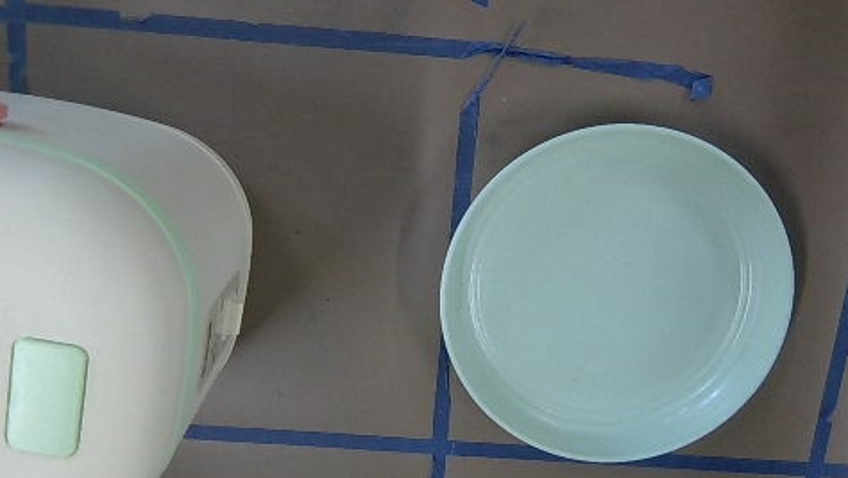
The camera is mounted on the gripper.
The pale green button @ (49, 371) appears at a camera distance of 0.297 m.
The width of the pale green button @ (49, 371) is 0.025 m.
